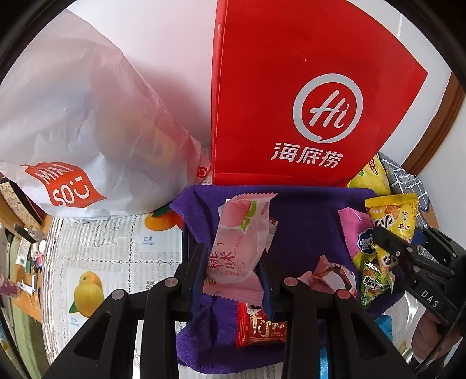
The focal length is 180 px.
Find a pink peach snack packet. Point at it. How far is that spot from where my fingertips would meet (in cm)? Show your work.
Where the fingertips would meet: at (229, 249), depth ~ 13.1 cm
Pink peach snack packet: at (239, 242), depth ~ 9.5 cm
Ahead = object depth - fingertip depth = 9.5 - 13.1 = -3.6 cm
Right of the fingertips ~ 0.5 cm
Down from the fingertips ~ -1.3 cm
Distance = sqrt(ahead**2 + right**2 + down**2) = sqrt((-3.6)**2 + 0.5**2 + (-1.3)**2) = 3.9 cm
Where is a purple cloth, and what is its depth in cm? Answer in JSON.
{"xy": [303, 216], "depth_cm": 24.6}
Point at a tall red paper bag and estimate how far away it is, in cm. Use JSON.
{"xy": [306, 117], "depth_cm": 14.8}
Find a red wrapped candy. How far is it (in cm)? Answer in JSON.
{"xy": [262, 328], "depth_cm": 14.4}
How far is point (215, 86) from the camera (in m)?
0.125
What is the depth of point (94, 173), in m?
0.119
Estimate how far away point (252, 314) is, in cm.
15.6
